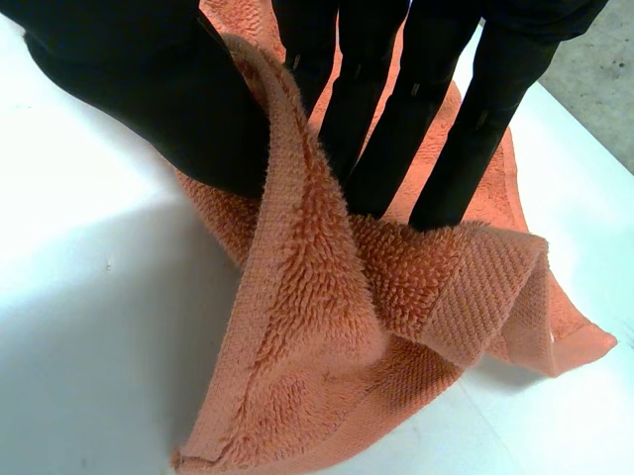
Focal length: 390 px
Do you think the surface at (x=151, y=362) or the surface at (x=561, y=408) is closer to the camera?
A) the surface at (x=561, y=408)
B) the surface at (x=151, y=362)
B
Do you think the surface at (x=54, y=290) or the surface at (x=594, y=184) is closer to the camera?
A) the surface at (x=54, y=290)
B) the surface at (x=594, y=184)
A
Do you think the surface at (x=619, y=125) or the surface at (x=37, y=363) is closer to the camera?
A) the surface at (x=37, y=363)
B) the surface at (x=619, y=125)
A
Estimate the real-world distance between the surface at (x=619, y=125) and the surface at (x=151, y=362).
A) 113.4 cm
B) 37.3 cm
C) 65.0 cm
C
